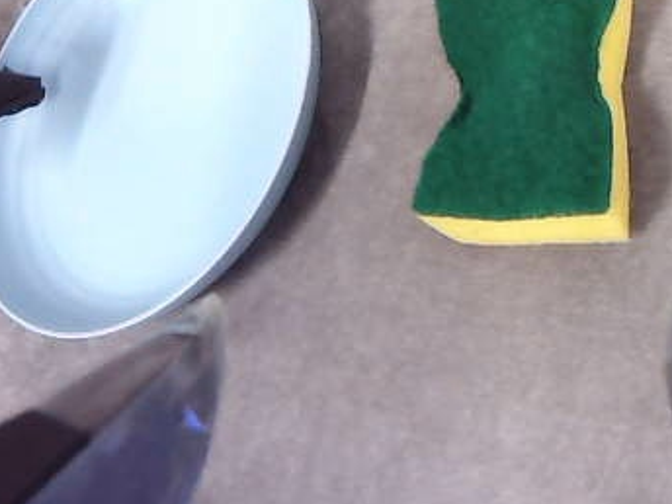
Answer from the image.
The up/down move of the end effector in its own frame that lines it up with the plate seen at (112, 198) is 8.8cm down.
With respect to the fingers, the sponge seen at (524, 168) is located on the right.
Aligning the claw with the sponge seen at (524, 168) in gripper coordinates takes 2.4cm to the right and 2.7cm down.
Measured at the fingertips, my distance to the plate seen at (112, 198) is 30.3cm.
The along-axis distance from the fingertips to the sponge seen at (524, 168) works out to 13.1cm.
